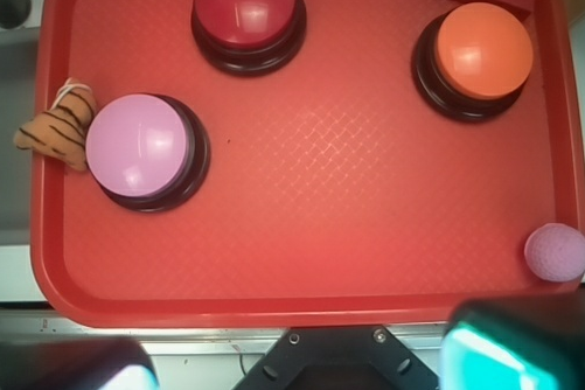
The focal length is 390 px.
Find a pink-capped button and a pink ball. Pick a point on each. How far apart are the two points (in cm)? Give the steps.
Pink-capped button: at (139, 147), depth ≈ 25.1 cm
Pink ball: at (557, 250), depth ≈ 26.2 cm
Offset across the image ≈ 29.4 cm
Depth offset = 26.2 - 25.1 = 1.1 cm
Total distance = √(offset across the image² + depth offset²) = √(29.4² + 1.1²) = 29.4 cm
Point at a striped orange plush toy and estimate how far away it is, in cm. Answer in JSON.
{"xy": [60, 127], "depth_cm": 25.1}
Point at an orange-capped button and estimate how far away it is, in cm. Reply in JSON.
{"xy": [482, 51], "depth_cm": 25.6}
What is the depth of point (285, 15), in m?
0.258
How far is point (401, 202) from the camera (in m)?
0.285
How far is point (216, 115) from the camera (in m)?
0.288
